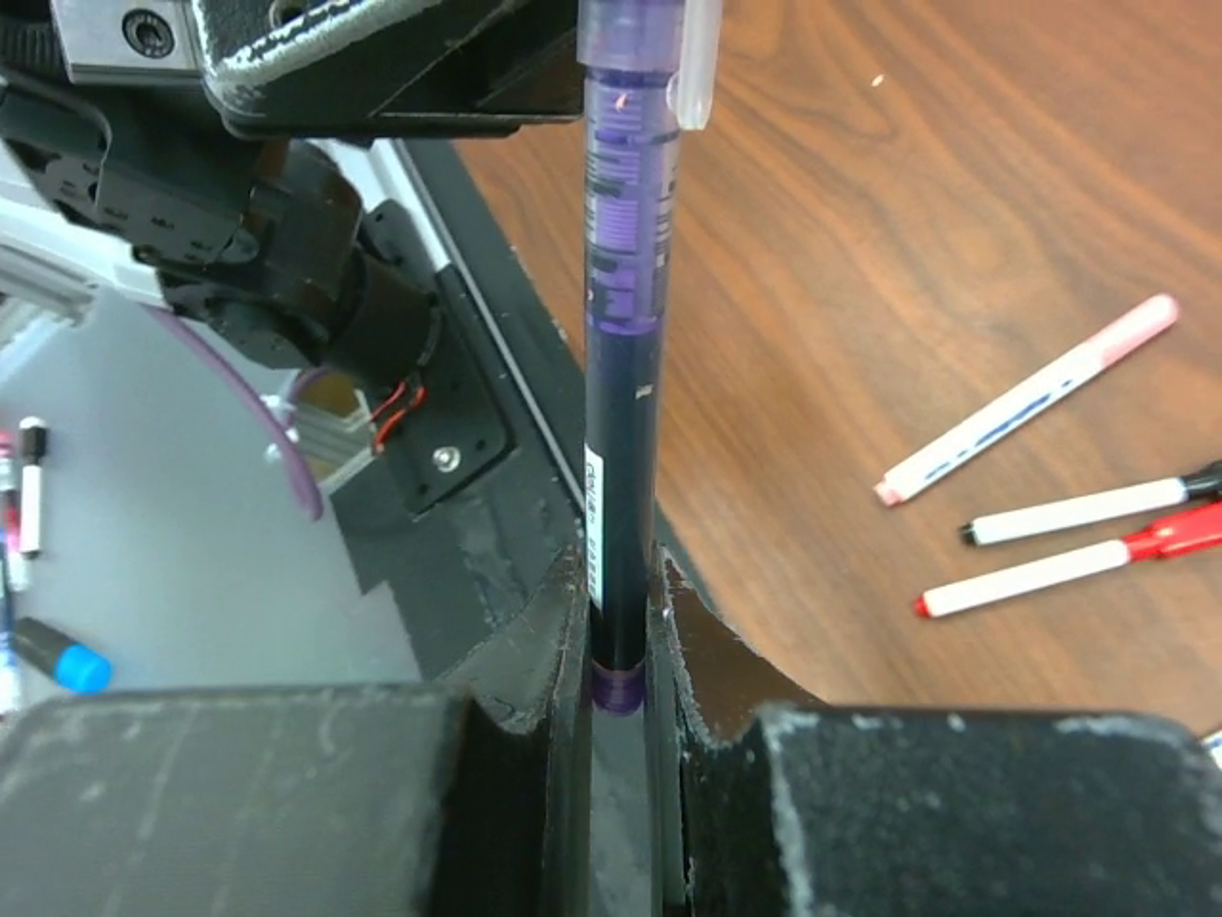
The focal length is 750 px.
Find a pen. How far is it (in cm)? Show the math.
Location: (1142, 323)
Endpoints: (879, 498), (1175, 301)
Size in the image = sqrt((1175 - 879)**2 + (498 - 301)**2) = 356 px
Real size ~ 12.6 cm
Depth = focal length * real size / size in the image = 750 * 12.6 / 356 = 26.5 cm
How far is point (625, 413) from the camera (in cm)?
9.7
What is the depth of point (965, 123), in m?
0.327
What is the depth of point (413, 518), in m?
0.396
